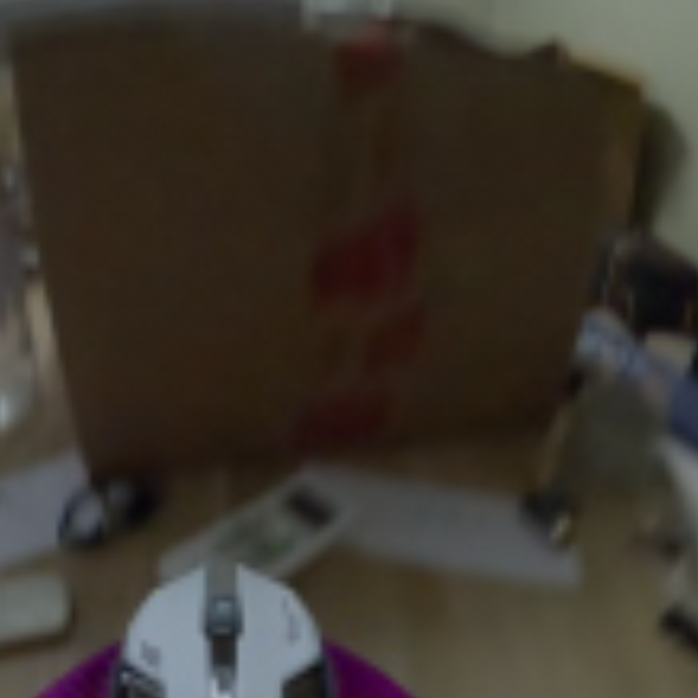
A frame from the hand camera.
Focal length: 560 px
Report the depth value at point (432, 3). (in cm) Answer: Somewhere near 315.6 centimeters.
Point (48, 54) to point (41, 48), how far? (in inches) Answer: They're about 0.2 inches apart.
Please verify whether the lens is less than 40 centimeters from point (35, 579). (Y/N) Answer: Y
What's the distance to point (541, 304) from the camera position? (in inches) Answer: Maybe 16.8 inches.
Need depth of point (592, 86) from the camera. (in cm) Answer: Somewhere near 35.4 centimeters.
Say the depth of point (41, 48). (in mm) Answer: Roughly 243 millimeters from the viewpoint.
